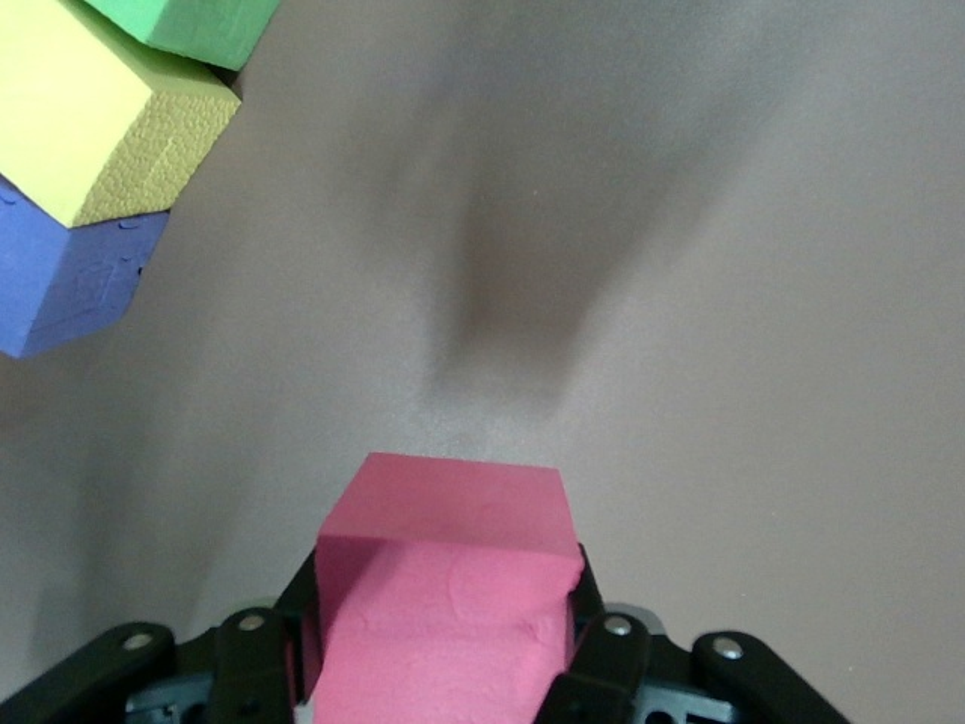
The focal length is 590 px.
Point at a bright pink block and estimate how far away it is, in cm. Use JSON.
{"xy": [447, 558], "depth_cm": 12.8}
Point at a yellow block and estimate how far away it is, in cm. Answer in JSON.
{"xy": [112, 119], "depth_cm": 18.4}
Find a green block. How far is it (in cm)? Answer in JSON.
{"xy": [213, 30], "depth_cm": 19.9}
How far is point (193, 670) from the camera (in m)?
0.108
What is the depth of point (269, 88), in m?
0.232
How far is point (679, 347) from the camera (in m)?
0.255
